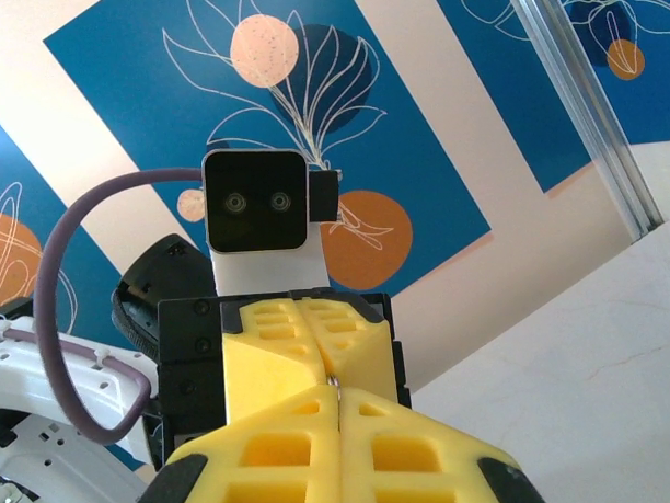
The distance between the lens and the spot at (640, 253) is 645 mm.
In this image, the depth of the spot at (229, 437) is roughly 69 mm.
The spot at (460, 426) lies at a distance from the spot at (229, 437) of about 554 mm.
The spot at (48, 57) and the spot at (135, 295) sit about 568 mm from each other.
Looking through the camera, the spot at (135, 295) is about 243 mm away.
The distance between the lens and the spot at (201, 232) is 680 mm.
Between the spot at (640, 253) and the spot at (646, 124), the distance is 192 mm.
